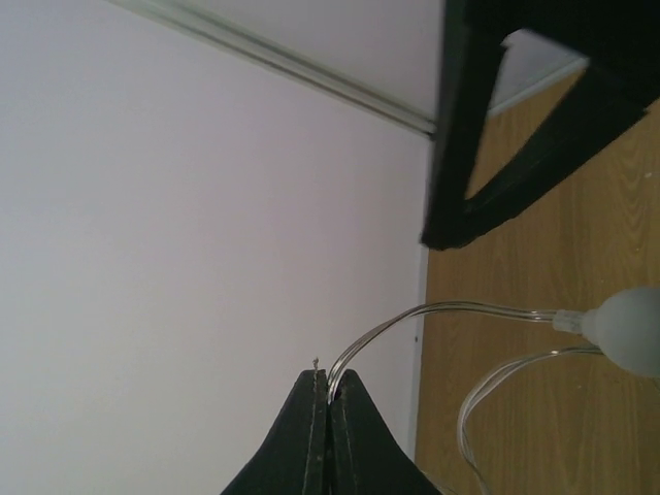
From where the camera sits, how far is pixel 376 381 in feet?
1.975

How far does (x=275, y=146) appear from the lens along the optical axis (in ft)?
1.925

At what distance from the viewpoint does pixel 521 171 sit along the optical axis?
0.357ft

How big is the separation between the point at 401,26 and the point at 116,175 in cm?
41.1

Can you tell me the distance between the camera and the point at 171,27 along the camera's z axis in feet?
1.769

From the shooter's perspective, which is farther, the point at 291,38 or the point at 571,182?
the point at 291,38

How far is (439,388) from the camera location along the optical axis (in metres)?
0.559

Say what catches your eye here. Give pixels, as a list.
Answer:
- clear light-string wire (443, 309)

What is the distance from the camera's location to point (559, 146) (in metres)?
0.103

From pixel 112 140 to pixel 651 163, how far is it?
0.579 metres

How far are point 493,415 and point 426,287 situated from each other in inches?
8.48

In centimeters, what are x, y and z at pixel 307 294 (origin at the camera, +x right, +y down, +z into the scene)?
(-2.9, 6.0, 57.2)

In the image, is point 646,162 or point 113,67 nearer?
point 646,162

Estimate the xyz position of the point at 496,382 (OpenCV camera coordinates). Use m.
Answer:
(0.195, 0.151, 0.466)

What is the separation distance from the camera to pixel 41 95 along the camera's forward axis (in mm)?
454

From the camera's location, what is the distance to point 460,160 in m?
0.101

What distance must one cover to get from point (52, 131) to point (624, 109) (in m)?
0.534

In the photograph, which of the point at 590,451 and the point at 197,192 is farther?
the point at 197,192
